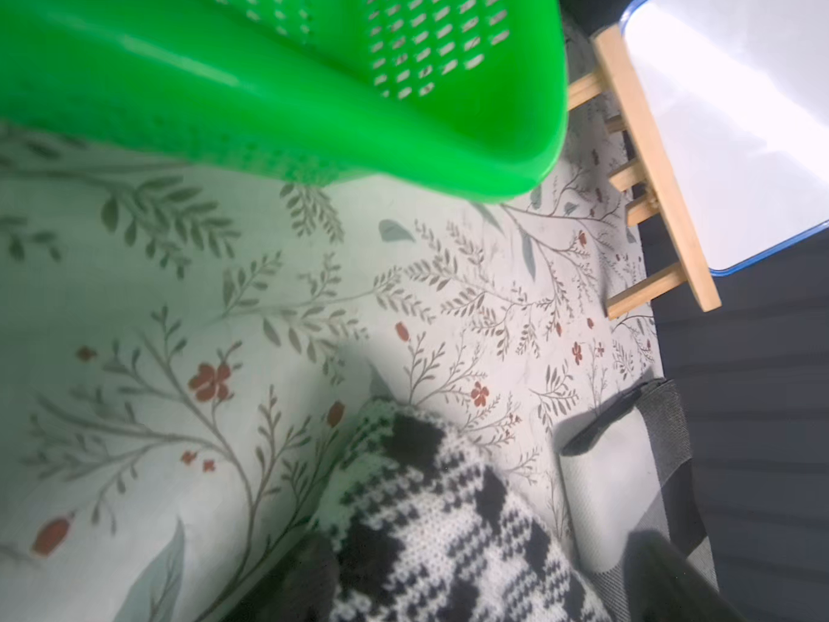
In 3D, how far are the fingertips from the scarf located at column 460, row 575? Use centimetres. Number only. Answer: 6.0
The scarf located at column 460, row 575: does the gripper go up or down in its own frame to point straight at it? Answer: down
